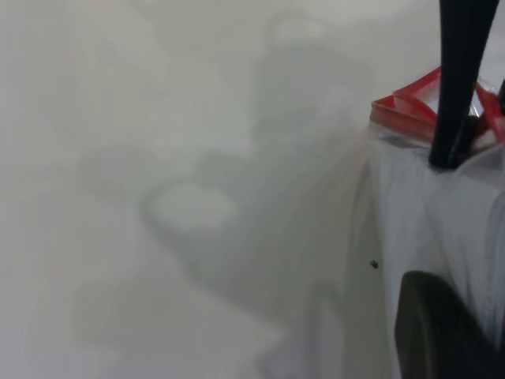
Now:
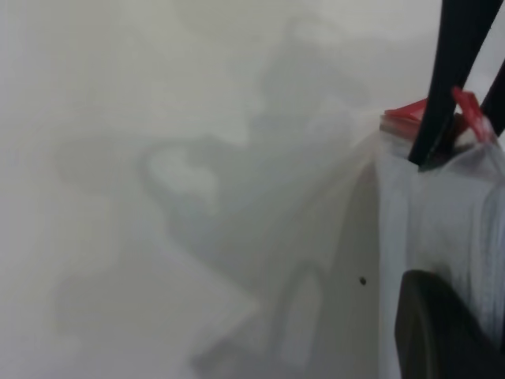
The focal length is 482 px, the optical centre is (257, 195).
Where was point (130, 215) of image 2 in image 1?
[132, 234]
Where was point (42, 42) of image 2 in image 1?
[19, 74]
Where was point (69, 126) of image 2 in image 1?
[58, 154]
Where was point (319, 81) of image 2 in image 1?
[305, 62]
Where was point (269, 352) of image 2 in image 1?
[292, 350]
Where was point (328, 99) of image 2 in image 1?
[317, 80]
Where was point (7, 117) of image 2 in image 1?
out of view
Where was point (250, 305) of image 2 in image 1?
[266, 305]
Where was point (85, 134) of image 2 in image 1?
[76, 159]
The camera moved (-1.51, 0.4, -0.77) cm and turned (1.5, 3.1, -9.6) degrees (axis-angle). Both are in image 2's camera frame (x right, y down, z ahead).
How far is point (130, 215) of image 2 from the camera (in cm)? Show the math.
Match in image 1: (132, 234)
Lens distortion: small
With the camera's turn undone = (132, 234) rotated by (-1.5, -3.1, 9.6) degrees = (98, 223)
Parallax in x = 98 - 130 = -32 px
Pixels from centre = 98 - 257 = -159 px
Depth = (focal length × move right - pixels from centre × move ahead) / parallax = (482 × (-1.51) - (-159) × (-0.77)) / (-32) = (-727.82 - 122.43) / (-32) = -850.25 / (-32) = 26.6 cm
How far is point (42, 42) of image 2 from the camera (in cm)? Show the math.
Match in image 1: (19, 74)
Lens distortion: small
With the camera's turn undone = (19, 74) rotated by (-1.5, -3.1, 9.6) degrees = (11, 43)
Parallax in x = 11 - 42 = -31 px
Pixels from centre = 11 - 257 = -246 px
Depth = (focal length × move right - pixels from centre × move ahead) / parallax = (482 × (-1.51) - (-246) × (-0.77)) / (-31) = (-727.82 - 189.42) / (-31) = -917.24 / (-31) = 29.6 cm
